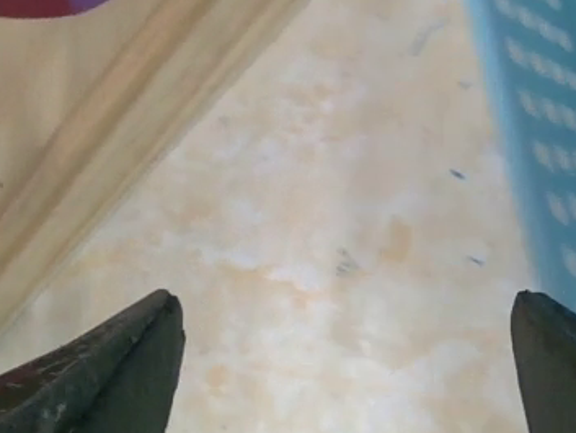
Of point x=75, y=175 and point x=547, y=214, the more distant from the viewpoint is point x=75, y=175.
From the camera's viewpoint, the closer of point x=498, y=216 and point x=43, y=22 is point x=498, y=216.
The depth of point x=385, y=273 is 29 centimetres.
The z-distance from the camera to point x=483, y=260 is 26 centimetres.
A straight line from point x=547, y=214 to point x=498, y=216 would be 8 centimetres long.
From the viewpoint of this photo, point x=163, y=273 is 36 centimetres away.
Point x=483, y=260 and point x=385, y=273 are 4 centimetres apart.
